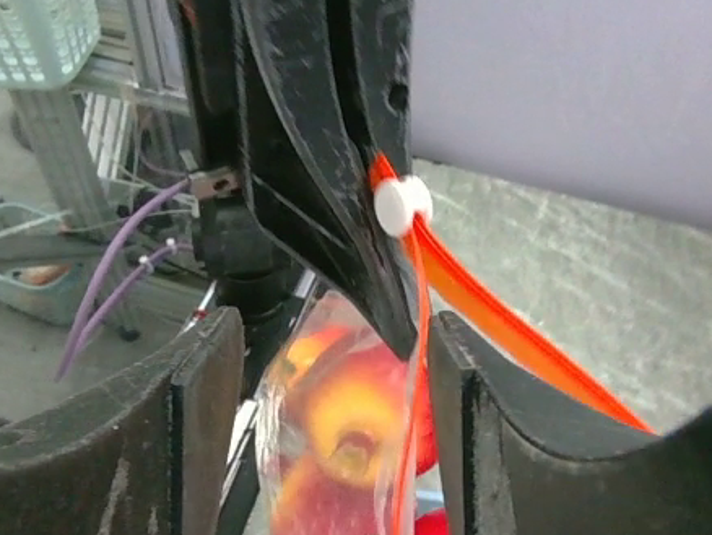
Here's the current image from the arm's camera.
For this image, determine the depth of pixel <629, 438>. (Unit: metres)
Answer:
Approx. 0.073 metres
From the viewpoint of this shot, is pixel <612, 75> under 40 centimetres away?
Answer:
No
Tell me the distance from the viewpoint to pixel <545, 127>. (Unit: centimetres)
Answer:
Approx. 70.4 centimetres
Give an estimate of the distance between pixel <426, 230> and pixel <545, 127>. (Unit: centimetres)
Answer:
Approx. 57.9 centimetres
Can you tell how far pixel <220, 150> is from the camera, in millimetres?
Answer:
Approx. 216 millimetres
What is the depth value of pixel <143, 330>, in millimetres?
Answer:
Approx. 1474 millimetres
